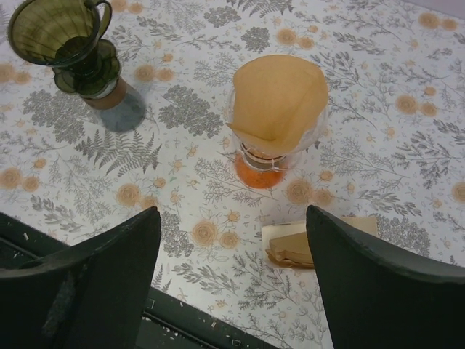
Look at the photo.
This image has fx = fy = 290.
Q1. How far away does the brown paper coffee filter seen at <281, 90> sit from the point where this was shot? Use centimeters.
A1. 31.8

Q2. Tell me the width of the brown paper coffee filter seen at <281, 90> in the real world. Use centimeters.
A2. 8.5

